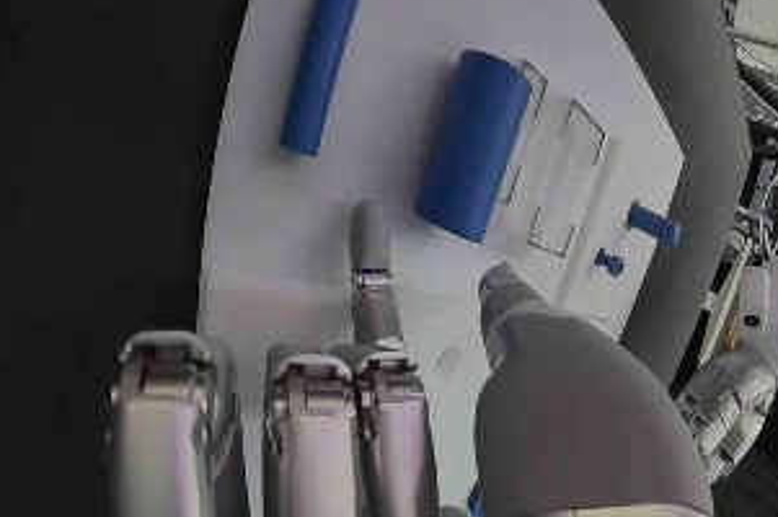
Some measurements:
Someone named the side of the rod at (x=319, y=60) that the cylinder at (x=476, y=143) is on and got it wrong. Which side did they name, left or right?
Left.

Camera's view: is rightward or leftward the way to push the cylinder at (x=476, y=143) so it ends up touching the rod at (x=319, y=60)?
Leftward.

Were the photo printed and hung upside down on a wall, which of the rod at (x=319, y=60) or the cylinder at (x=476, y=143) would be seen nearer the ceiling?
The cylinder.

